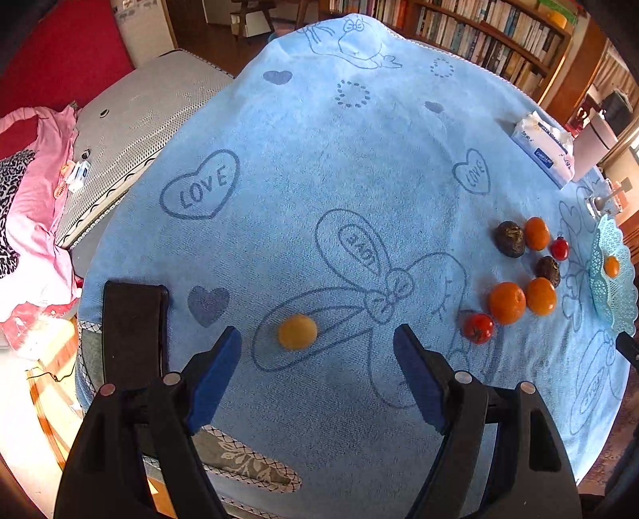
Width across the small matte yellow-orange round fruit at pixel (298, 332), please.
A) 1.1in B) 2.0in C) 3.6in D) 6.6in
A
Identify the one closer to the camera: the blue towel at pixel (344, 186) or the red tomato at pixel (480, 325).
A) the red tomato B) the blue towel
A
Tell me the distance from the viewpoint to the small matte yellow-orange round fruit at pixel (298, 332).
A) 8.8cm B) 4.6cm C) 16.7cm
C
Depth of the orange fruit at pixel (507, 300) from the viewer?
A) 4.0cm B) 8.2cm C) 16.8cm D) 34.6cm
C
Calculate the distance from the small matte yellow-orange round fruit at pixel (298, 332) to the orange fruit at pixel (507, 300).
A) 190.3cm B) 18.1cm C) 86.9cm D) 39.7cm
B
